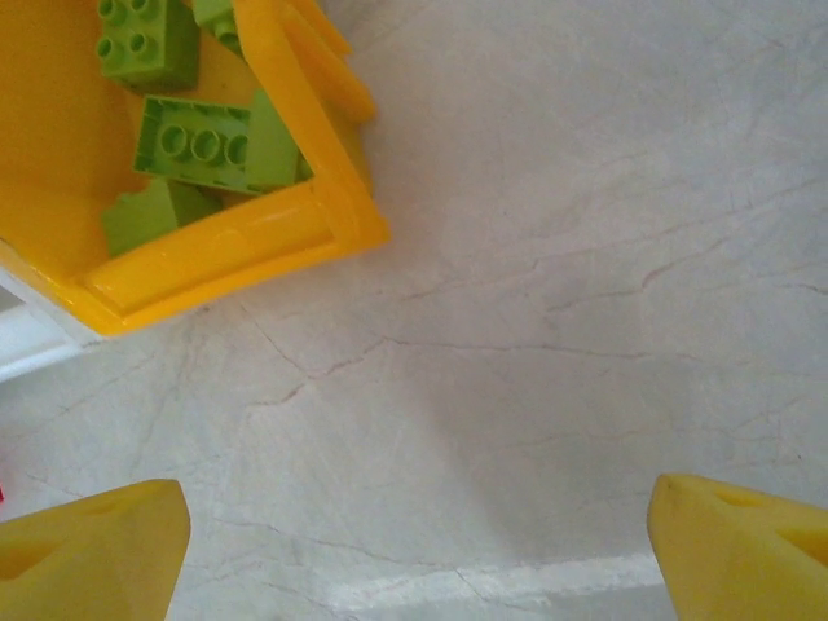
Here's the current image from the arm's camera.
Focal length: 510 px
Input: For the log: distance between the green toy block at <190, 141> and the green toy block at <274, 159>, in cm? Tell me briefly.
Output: ~5.9 centimeters
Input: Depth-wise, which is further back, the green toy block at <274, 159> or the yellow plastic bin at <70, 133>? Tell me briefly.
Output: the yellow plastic bin
